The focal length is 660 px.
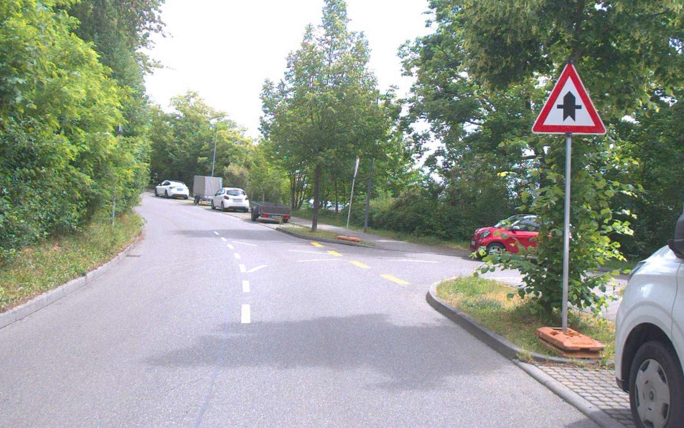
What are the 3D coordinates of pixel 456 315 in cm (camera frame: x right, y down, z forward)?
(157, 132, 897)

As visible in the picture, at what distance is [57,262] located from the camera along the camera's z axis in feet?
34.7

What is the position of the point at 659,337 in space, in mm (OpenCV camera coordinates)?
(2175, 805, 4469)

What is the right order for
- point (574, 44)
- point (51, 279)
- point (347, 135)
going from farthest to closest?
point (347, 135), point (51, 279), point (574, 44)

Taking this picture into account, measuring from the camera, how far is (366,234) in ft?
90.3

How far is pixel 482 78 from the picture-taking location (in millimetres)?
8489

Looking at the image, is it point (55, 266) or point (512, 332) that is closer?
point (512, 332)

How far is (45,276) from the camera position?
10103mm

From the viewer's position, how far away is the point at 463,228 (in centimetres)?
2559

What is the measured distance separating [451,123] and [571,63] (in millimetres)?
20000

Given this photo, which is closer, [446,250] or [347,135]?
[446,250]

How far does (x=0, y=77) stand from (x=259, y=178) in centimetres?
4895

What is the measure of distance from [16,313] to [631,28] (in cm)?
802

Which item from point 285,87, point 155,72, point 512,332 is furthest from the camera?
point 155,72

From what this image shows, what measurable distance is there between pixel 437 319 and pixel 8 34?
616cm

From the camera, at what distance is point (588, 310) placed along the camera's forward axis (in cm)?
980

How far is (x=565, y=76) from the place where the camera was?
28.5 ft

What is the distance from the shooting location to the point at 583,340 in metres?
6.59

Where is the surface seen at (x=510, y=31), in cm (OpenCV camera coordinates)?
(214, -220, 827)

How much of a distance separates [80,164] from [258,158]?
39.8 metres

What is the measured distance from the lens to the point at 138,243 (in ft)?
66.4

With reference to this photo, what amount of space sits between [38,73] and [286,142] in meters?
18.5

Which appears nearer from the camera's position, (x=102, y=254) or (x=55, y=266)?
(x=55, y=266)
